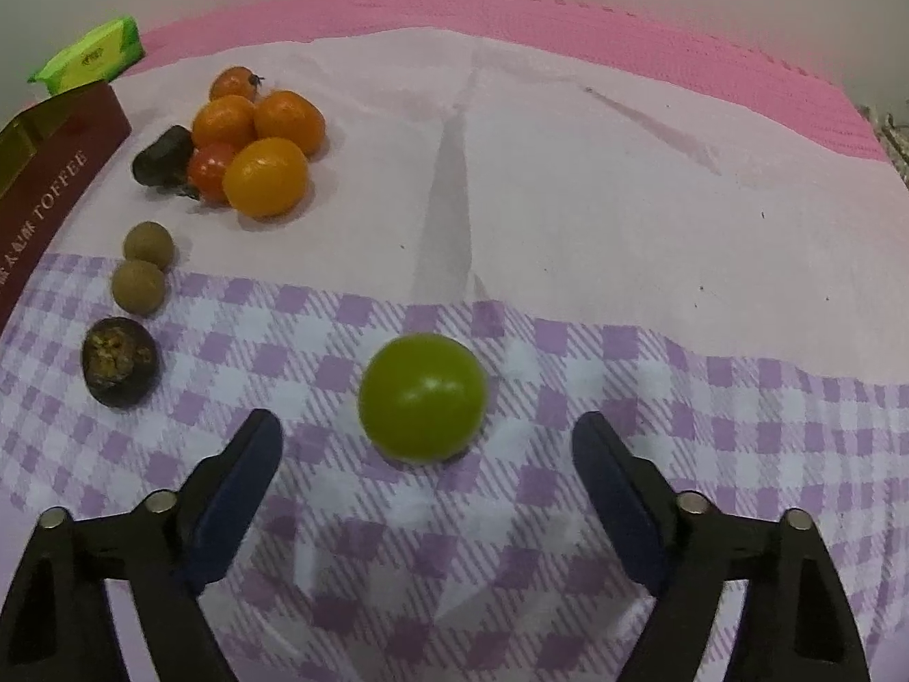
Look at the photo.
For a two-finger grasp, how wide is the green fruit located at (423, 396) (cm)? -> 3.5
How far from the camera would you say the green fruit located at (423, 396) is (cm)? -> 10.6
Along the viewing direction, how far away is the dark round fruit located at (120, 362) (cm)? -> 12.8
